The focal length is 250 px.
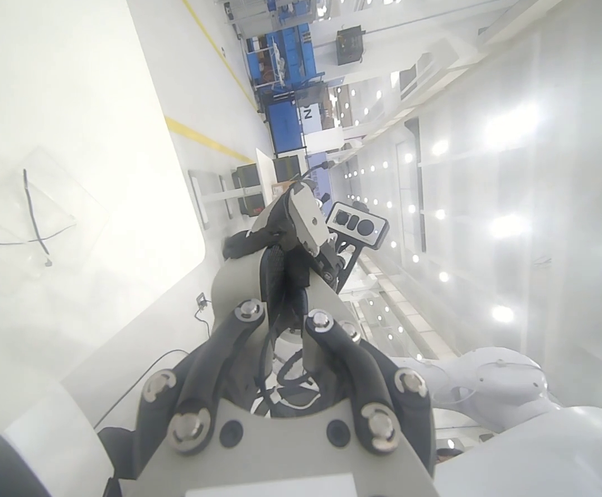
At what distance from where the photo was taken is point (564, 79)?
132.32 inches

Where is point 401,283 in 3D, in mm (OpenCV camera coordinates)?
(2543, 917, 6415)

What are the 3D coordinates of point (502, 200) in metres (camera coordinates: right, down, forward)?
(3.204, -0.750, 4.136)

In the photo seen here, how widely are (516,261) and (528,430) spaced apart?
4.76 m

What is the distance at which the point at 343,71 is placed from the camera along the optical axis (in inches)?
193.86

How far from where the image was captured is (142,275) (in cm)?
38.8

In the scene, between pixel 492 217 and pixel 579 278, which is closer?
pixel 579 278

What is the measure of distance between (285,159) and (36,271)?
307.0 cm

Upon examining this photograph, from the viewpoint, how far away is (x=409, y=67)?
4.92 m

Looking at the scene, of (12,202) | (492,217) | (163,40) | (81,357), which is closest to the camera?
(12,202)

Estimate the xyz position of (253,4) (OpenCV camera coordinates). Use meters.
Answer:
(-0.784, -3.961, 4.155)

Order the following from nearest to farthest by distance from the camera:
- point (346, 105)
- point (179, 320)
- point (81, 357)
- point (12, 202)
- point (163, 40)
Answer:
point (12, 202) → point (81, 357) → point (179, 320) → point (163, 40) → point (346, 105)

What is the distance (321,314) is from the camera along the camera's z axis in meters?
0.10

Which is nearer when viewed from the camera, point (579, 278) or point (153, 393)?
point (153, 393)

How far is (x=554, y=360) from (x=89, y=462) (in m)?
5.15

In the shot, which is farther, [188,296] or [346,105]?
[346,105]

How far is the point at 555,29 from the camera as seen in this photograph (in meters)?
3.43

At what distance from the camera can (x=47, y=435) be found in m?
0.46

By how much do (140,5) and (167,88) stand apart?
1.662 ft

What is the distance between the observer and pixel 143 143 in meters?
0.45

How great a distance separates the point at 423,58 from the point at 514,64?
1609 millimetres

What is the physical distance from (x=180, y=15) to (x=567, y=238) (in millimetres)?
5165

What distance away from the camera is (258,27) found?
4501 millimetres
